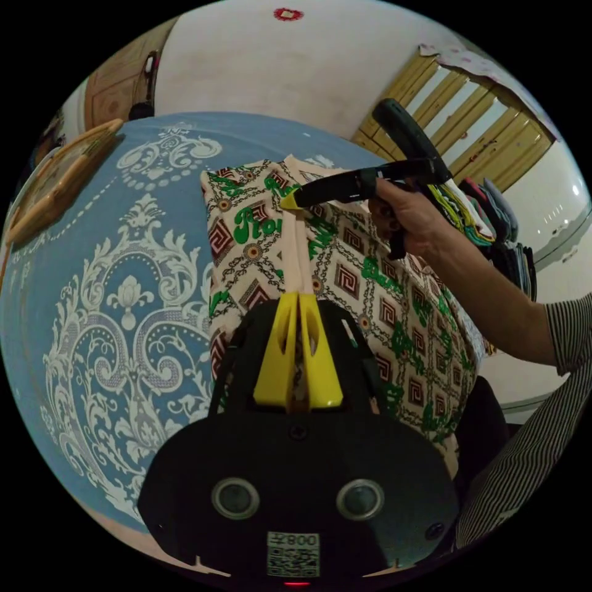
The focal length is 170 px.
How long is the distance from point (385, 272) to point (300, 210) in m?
0.263

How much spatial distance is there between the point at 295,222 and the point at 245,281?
177mm

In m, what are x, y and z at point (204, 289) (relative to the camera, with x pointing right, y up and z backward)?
(-0.149, 0.018, -0.253)

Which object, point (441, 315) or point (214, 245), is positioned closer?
point (214, 245)

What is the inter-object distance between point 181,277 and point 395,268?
508mm

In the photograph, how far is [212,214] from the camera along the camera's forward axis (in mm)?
281

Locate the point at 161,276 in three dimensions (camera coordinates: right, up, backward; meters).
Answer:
(-0.223, 0.039, -0.232)

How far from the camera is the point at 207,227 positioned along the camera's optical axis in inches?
11.36

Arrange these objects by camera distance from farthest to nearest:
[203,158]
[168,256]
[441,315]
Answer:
1. [441,315]
2. [203,158]
3. [168,256]

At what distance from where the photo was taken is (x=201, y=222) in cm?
28.7

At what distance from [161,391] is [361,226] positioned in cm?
57.3

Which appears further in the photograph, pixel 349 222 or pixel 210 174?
pixel 349 222

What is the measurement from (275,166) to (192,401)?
1.815ft

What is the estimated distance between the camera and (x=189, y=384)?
0.652ft

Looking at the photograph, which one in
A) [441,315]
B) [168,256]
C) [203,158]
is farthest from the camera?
[441,315]

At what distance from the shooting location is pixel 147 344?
192 millimetres

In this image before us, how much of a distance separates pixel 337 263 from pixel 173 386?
0.376 m

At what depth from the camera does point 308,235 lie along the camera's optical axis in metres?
0.364

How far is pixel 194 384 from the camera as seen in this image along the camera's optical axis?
20.1 centimetres

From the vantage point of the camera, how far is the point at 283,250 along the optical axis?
31.2 centimetres

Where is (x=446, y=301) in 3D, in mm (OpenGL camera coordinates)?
(555, -5, -502)

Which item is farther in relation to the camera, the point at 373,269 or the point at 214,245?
the point at 373,269

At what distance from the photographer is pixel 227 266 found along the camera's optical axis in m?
0.261
